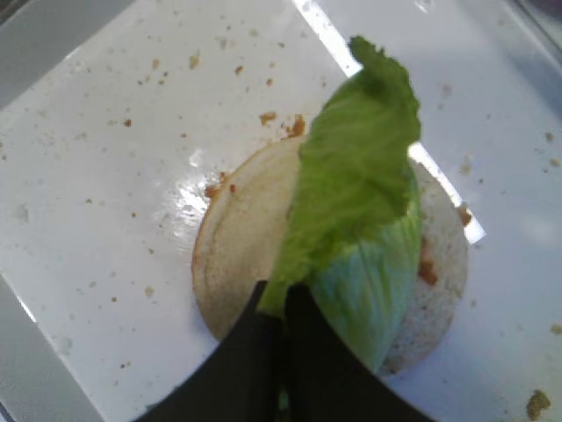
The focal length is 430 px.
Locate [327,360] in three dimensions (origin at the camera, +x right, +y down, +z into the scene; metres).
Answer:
(0.008, 0.030, 0.079)

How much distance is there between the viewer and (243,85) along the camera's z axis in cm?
15.7

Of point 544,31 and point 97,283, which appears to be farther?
point 97,283

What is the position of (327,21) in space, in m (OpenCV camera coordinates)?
(0.016, -0.063, 0.153)

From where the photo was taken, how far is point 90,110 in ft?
0.537

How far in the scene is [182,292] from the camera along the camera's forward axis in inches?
6.51

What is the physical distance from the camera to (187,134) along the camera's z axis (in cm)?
16.1

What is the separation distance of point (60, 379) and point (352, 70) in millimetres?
162

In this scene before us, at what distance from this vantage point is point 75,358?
172mm

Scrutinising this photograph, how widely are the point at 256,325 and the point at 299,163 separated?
6.7cm

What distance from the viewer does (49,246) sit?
0.169 meters

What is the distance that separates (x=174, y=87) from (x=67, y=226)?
6.8cm

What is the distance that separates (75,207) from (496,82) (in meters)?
0.161

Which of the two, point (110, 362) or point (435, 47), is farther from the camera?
point (110, 362)

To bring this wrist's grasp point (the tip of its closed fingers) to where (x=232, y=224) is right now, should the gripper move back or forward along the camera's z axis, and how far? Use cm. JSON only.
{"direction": "forward", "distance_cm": 2.9}

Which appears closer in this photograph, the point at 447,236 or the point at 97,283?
the point at 447,236

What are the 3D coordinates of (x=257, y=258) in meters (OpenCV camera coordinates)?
(-0.009, 0.021, 0.147)

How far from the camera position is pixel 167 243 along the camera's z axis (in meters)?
0.164

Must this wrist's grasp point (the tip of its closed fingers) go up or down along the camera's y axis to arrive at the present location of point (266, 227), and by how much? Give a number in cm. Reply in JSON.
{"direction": "up", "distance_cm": 2.3}

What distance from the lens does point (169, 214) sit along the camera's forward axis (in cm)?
16.3

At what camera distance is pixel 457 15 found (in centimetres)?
14.9

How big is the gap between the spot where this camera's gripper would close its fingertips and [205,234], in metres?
0.045

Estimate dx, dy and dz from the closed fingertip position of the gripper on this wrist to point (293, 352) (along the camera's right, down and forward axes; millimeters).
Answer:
(2, -2, -34)

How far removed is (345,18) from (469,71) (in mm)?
47
